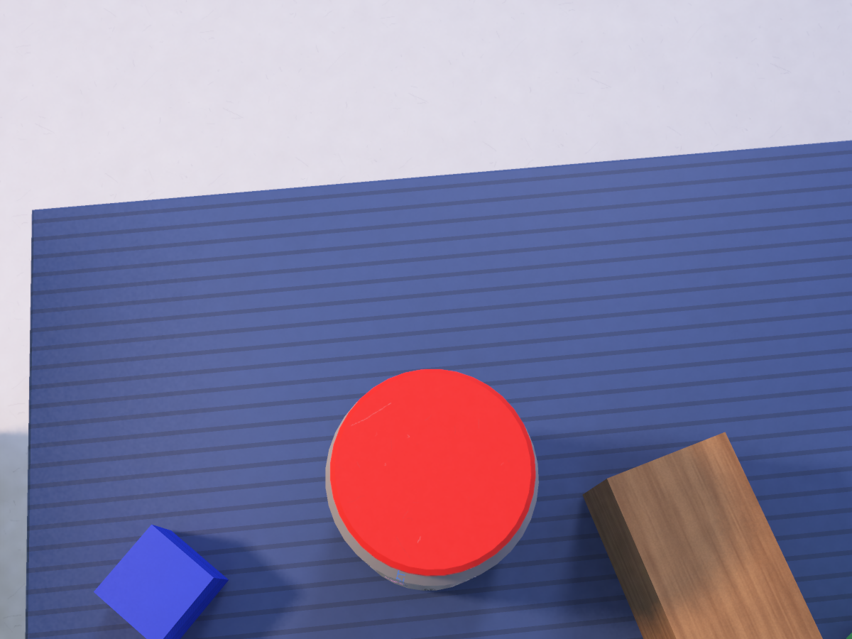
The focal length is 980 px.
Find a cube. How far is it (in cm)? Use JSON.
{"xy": [161, 585], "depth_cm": 45.1}
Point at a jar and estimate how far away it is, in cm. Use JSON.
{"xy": [432, 478], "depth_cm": 36.0}
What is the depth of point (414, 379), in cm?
37.0
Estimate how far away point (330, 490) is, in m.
0.376
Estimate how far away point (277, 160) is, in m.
1.249
